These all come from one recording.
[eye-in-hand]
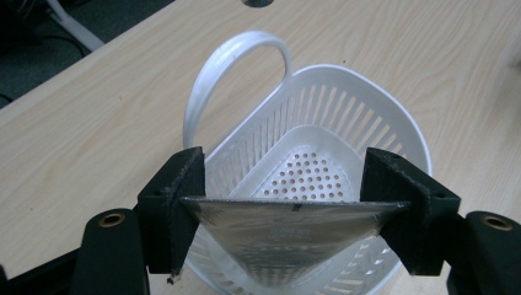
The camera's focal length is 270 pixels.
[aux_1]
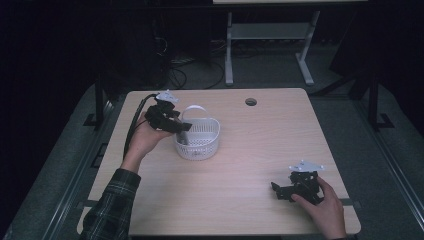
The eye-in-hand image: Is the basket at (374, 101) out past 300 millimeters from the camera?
Nope
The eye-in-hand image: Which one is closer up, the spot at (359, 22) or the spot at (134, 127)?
Between the spot at (134, 127) and the spot at (359, 22), the nearer to the camera turns out to be the spot at (134, 127).
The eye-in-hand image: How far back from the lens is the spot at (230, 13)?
In camera coordinates, the spot at (230, 13) has a depth of 367 millimeters.
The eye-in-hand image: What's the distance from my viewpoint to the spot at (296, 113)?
Along the camera's viewing axis, the spot at (296, 113) is 223 millimeters out.
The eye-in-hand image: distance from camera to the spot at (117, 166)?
The estimated depth of the spot at (117, 166) from the camera is 262 millimeters.
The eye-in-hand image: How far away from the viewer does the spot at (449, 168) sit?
From where the picture was taken, the spot at (449, 168) is about 263 millimeters away.
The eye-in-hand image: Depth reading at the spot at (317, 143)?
The depth of the spot at (317, 143) is 262 millimeters.
